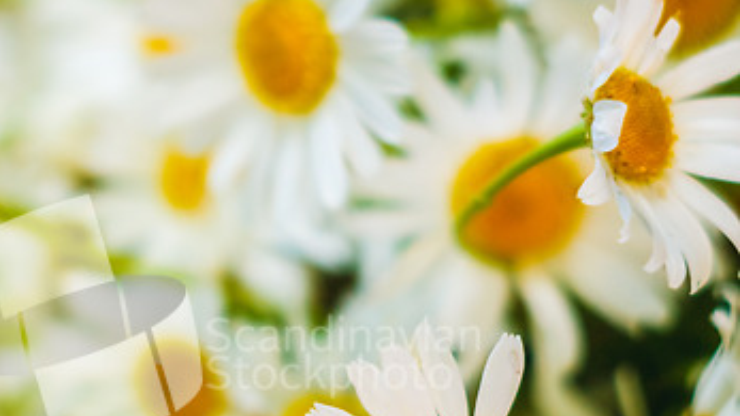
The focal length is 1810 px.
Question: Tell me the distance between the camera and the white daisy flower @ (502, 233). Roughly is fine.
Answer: Its depth is about 5 inches.

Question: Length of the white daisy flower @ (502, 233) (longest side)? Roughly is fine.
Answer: 1 inch.

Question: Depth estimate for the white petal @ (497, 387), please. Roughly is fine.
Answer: Its depth is about 5 inches.

